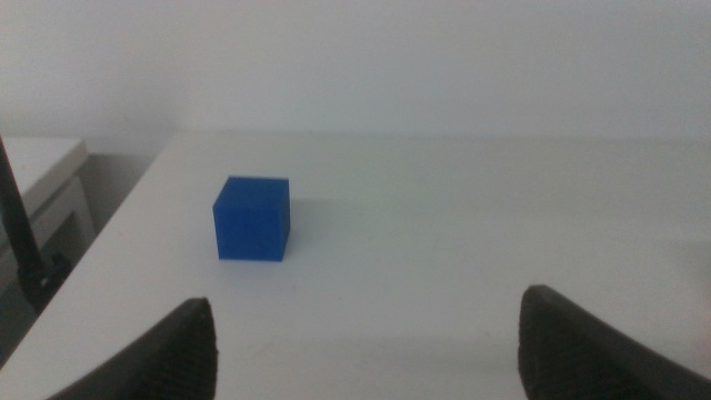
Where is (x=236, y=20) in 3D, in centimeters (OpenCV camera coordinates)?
(-14.5, -21.1, 58.5)

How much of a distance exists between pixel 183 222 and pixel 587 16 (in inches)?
19.49

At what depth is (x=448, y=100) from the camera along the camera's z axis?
62.8 cm

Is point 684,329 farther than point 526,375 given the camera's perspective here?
Yes

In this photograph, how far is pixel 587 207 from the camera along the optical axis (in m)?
0.503

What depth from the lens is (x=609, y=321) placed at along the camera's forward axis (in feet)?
1.186

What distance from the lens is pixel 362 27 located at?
0.586 meters

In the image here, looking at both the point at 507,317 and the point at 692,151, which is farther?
the point at 692,151

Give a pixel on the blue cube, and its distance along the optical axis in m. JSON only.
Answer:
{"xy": [252, 218], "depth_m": 0.389}

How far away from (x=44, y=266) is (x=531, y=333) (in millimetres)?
491

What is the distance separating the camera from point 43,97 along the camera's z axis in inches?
24.96

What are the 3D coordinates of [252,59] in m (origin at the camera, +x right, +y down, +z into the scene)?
(-0.130, -0.172, 0.607)

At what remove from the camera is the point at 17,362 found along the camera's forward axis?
1.059 ft

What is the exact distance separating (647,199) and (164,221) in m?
0.479

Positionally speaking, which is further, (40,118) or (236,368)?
(40,118)

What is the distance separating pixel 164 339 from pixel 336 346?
256 millimetres

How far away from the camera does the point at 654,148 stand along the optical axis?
0.632 meters

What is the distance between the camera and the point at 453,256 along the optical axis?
1.408 ft
